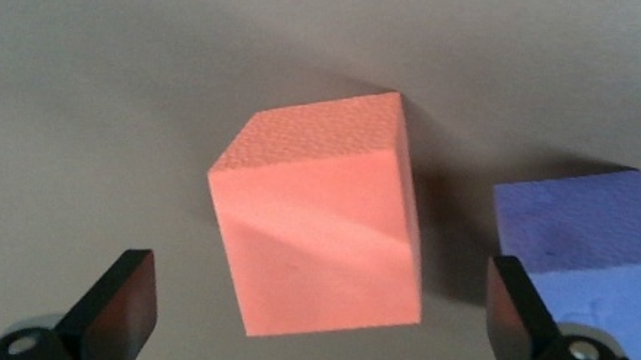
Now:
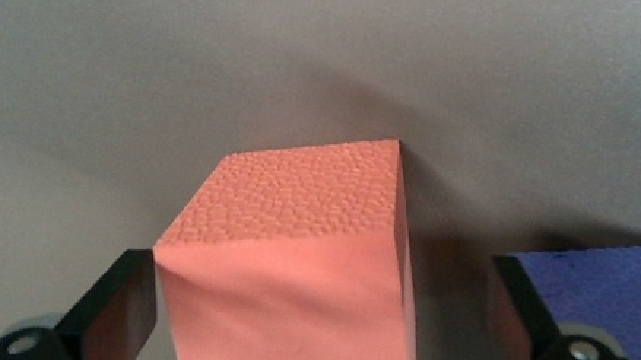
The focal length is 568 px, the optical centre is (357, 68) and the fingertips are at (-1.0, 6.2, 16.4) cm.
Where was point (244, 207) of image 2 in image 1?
[276, 144]
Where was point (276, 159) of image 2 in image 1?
[298, 111]
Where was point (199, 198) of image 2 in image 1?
[238, 141]
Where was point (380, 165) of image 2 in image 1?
[385, 111]
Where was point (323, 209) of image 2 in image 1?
[339, 140]
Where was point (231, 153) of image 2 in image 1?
[260, 110]
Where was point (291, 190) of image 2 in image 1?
[312, 130]
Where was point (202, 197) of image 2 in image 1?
[240, 140]
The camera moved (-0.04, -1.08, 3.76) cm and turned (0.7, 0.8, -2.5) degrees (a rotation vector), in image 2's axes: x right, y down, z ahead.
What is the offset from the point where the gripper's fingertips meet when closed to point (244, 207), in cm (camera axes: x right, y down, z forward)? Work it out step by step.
In image 1: (276, 144)
Lens distortion: small
With the camera's turn undone = (276, 144) rotated by (-0.7, -0.8, 2.5) degrees = (264, 147)
Disparity in y = 147 - 207 = -60 px
Pixels from centre = 147 - 68 = 79 px
Depth = (focal length * move down - pixels from centre * move ahead) / disparity = (568 * (-1.08) - 79 * 3.76) / (-60) = (-613.44 - 297.04) / (-60) = -910.48 / (-60) = 15.2 cm
Right of the camera = (x - centre x) * depth / focal length = (244 - 357) * 15.2 / 568 = -3.0 cm
Down from the camera = (y - centre y) * depth / focal length = (207 - 68) * 15.2 / 568 = 3.7 cm
Offset = (right, down, depth) - fingertips = (-3.0, 3.7, 15.2) - (-1.0, 6.2, 16.4) = (-2.0, -2.5, -1.2) cm
Between the fingers? no
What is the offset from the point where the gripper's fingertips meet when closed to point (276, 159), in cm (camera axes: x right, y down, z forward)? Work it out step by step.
In image 1: (298, 111)
Lens distortion: small
With the camera's turn undone = (298, 111) rotated by (-0.7, -0.8, 2.5) degrees = (288, 115)
Disparity in y = 115 - 159 = -44 px
Pixels from centre = 115 - 68 = 47 px
Depth = (focal length * move down - pixels from centre * move ahead) / disparity = (568 * (-1.08) - 47 * 3.76) / (-44) = (-613.44 - 176.72) / (-44) = -790.16 / (-44) = 18.0 cm
Right of the camera = (x - centre x) * depth / focal length = (276 - 357) * 18.0 / 568 = -2.6 cm
Down from the camera = (y - centre y) * depth / focal length = (159 - 68) * 18.0 / 568 = 2.9 cm
Offset = (right, down, depth) - fingertips = (-2.6, 2.9, 18.0) - (-1.0, 6.2, 16.4) = (-1.6, -3.3, 1.6) cm
Between the fingers? no
